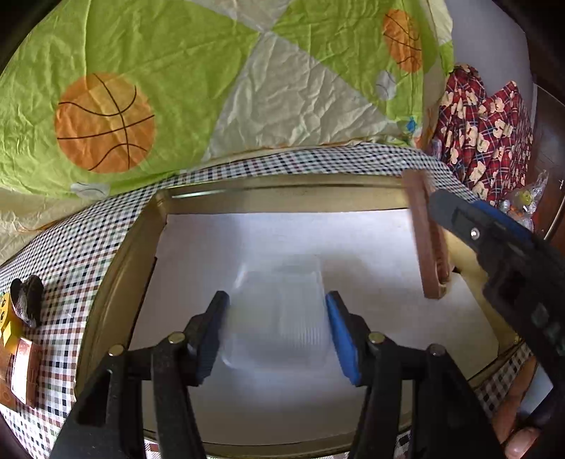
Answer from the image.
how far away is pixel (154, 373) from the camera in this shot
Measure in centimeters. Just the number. 5.2
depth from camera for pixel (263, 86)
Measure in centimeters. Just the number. 25.0
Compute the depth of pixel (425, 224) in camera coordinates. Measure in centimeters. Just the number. 12.5
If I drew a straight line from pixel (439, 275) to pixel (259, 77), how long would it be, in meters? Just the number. 0.314
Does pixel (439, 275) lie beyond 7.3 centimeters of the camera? Yes
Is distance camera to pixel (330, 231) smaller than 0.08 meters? No
